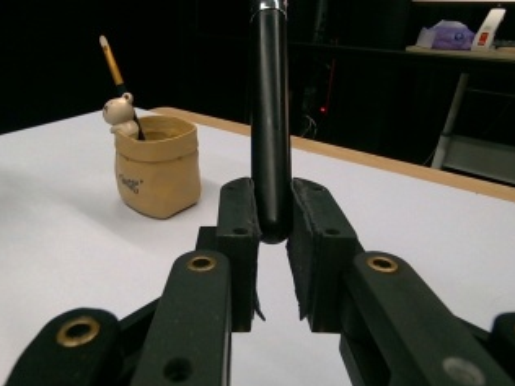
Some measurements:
Would you say the tan cup is wider than 20 cm? Return JSON.

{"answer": false}

How far does the camera sit from the tan cup, in centimeters? Return JSON.

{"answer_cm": 30.2}

